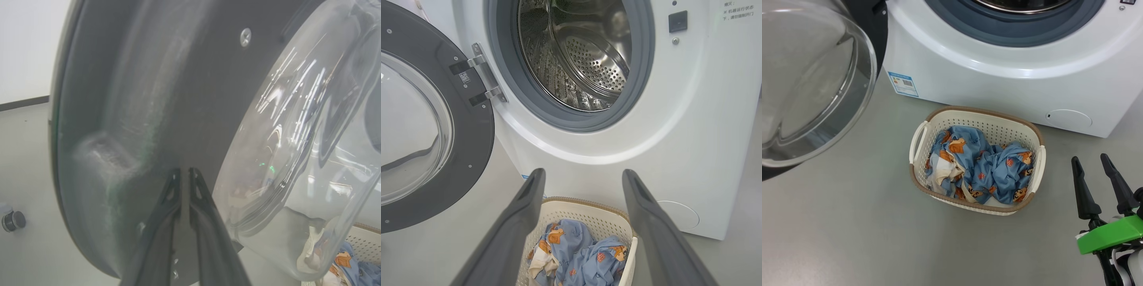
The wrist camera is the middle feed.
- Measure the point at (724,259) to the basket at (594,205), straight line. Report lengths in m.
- Around 0.293 meters.
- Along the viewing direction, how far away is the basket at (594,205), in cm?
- Estimated at 46.0 centimeters.
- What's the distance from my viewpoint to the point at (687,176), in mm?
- Somewhere near 340 millimeters.
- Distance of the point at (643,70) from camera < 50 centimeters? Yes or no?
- yes
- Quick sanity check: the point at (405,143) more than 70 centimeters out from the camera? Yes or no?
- no
